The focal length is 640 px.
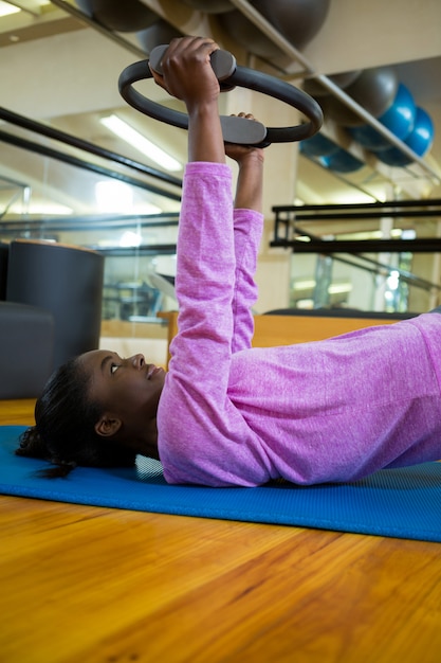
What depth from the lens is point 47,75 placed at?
5238mm

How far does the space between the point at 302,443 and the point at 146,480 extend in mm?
287

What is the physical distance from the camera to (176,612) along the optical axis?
1.92 feet

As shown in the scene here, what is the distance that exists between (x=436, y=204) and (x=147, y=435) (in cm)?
361

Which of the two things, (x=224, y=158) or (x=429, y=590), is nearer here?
(x=429, y=590)

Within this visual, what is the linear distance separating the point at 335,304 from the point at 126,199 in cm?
202

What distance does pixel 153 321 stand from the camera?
4.22 meters

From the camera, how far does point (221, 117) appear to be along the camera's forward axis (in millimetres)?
1235

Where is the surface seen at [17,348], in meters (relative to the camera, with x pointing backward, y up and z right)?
(-2.24, -0.06, -0.72)

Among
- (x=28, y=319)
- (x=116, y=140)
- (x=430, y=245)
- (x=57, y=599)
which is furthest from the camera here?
(x=116, y=140)

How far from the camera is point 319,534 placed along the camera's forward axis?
2.80 feet

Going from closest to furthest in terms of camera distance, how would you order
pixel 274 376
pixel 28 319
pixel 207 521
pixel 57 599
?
pixel 57 599 < pixel 207 521 < pixel 274 376 < pixel 28 319

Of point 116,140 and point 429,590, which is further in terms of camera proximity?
point 116,140

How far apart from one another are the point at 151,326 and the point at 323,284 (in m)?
1.57

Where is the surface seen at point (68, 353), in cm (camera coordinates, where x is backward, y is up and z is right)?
(-277, -9, -66)

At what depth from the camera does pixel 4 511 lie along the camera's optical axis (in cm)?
93

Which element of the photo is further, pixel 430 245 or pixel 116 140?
pixel 116 140

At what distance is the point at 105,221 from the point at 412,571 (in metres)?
3.42

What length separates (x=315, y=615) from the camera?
1.95 ft

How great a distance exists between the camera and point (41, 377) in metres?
2.34

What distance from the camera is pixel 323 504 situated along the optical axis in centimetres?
96

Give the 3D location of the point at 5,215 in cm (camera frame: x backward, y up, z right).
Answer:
(-348, 63, -118)

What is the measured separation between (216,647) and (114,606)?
0.12 m
